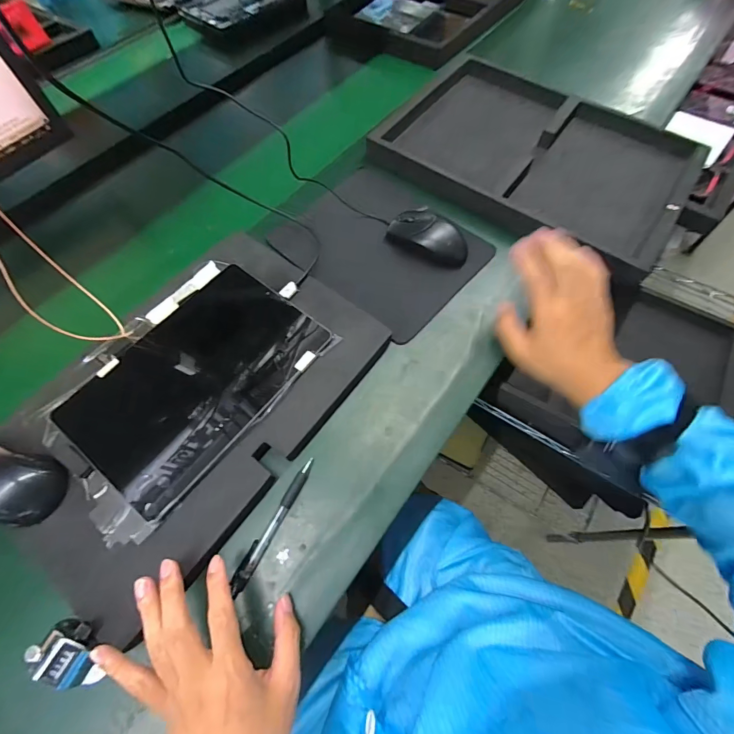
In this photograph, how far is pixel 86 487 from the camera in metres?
0.349

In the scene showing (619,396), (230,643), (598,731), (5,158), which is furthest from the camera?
(5,158)

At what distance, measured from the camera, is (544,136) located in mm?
563

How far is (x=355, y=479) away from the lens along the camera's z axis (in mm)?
380

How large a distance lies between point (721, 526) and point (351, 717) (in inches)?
14.61

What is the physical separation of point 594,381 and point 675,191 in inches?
14.03

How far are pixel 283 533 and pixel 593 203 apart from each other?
610 mm

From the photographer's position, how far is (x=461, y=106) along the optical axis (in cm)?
65.0

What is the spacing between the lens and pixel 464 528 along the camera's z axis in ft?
1.791

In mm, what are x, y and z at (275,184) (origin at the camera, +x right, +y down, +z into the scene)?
(-138, -277, 558)

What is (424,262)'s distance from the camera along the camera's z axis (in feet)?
1.653

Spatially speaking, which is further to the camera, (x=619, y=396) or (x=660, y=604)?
(x=660, y=604)

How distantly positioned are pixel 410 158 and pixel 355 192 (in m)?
0.104

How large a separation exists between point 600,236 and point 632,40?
697 millimetres

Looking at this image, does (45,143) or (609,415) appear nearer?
(609,415)

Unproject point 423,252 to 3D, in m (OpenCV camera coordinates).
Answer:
(0.078, -0.158, 0.509)

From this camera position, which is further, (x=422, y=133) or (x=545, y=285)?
(x=422, y=133)

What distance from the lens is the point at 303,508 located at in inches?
14.70

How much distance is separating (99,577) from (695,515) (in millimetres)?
524

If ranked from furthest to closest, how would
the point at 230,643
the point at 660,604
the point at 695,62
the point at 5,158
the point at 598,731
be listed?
1. the point at 660,604
2. the point at 695,62
3. the point at 5,158
4. the point at 230,643
5. the point at 598,731

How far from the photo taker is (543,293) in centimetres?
37.9

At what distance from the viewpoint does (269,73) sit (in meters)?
0.760

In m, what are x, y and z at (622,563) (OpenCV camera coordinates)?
(0.663, 0.509, 0.956)
